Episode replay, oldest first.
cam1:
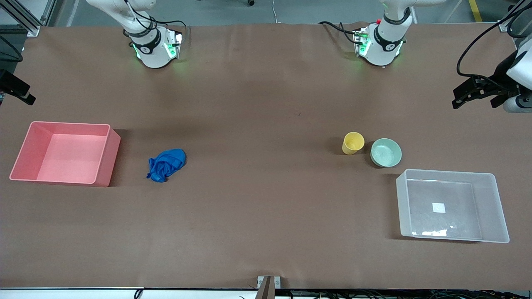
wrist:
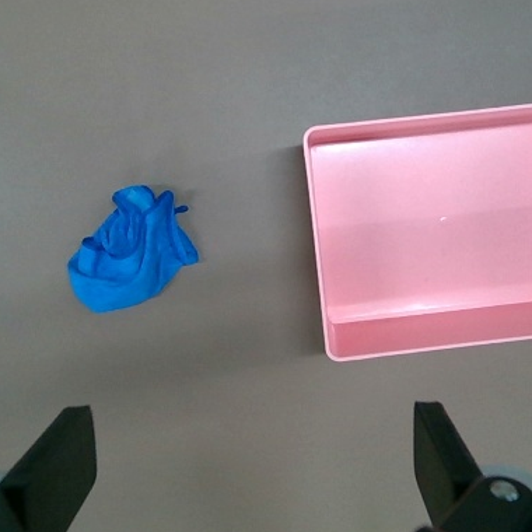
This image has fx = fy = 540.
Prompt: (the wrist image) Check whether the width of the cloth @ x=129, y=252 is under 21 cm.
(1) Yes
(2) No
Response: (1)

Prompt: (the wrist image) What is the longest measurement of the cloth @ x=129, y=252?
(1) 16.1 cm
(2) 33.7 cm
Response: (1)

